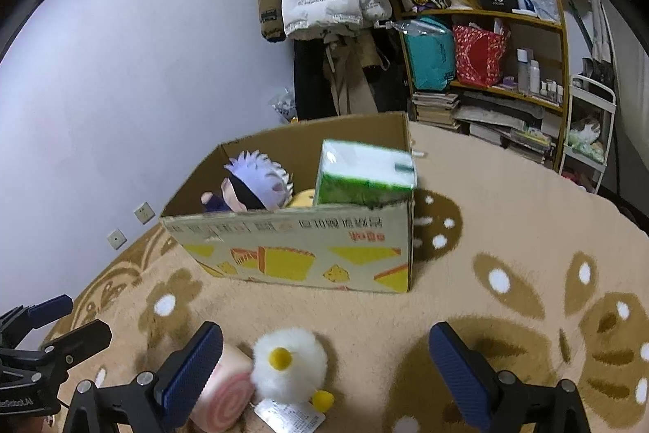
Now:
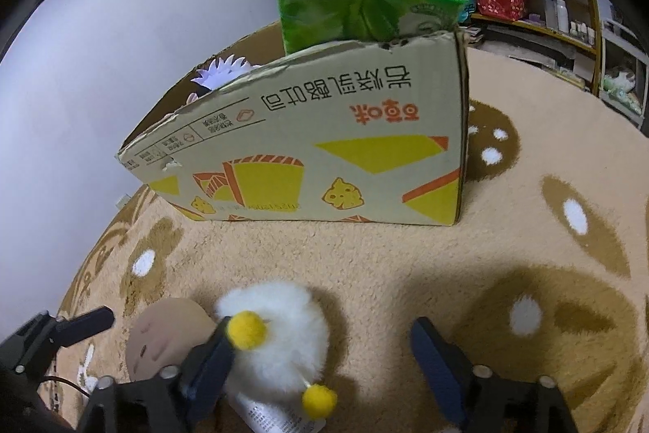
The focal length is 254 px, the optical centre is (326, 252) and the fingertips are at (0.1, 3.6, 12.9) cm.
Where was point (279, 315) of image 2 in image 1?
[299, 349]
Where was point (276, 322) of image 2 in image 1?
[297, 353]
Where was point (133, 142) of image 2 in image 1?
[188, 217]
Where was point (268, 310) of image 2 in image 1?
[292, 346]
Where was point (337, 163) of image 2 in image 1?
[336, 258]
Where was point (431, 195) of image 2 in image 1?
[392, 276]
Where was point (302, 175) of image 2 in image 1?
[313, 262]
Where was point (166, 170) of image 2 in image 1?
[208, 241]
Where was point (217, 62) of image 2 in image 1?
[245, 155]
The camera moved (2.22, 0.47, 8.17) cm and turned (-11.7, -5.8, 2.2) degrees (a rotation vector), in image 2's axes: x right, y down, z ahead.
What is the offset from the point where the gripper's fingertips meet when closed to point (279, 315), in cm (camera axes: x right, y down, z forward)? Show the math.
In image 1: (299, 349)
Lens distortion: small
Corrected for the turn = (299, 349) rotated by (11.7, 5.8, -2.2) degrees = (328, 293)
Disparity in x = 328 - 279 = 49 px
Pixels from centre = 328 - 326 = 2 px
Depth = (focal length * move right - pixels from centre * move ahead) / disparity = (254 * 2.22 - 2 * 8.17) / 49 = (563.88 - 16.34) / 49 = 547.54 / 49 = 11.2 cm
Right of the camera = (x - centre x) * depth / focal length = (279 - 326) * 11.2 / 254 = -2.1 cm
Down from the camera = (y - centre y) * depth / focal length = (315 - 252) * 11.2 / 254 = 2.8 cm
Offset = (right, down, depth) - fingertips = (-2.1, 2.8, 11.2) - (0.1, 3.6, 12.9) = (-2.2, -0.8, -1.7) cm
Between the fingers? maybe
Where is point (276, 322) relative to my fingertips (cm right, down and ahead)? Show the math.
In image 1: (297, 353)
Lens distortion: small
Corrected for the turn = (297, 353) rotated by (11.7, 5.8, -2.2) degrees = (327, 297)
Disparity in x = 327 - 276 = 51 px
Pixels from centre = 327 - 326 = 1 px
Depth = (focal length * move right - pixels from centre * move ahead) / disparity = (254 * 2.22 - 1 * 8.17) / 51 = (563.88 - 8.17) / 51 = 555.71 / 51 = 10.9 cm
Right of the camera = (x - centre x) * depth / focal length = (276 - 326) * 10.9 / 254 = -2.1 cm
Down from the camera = (y - centre y) * depth / focal length = (322 - 252) * 10.9 / 254 = 3.0 cm
Offset = (right, down, depth) - fingertips = (-2.1, 3.0, 10.9) - (0.1, 3.6, 12.9) = (-2.2, -0.6, -2.0) cm
Between the fingers? maybe
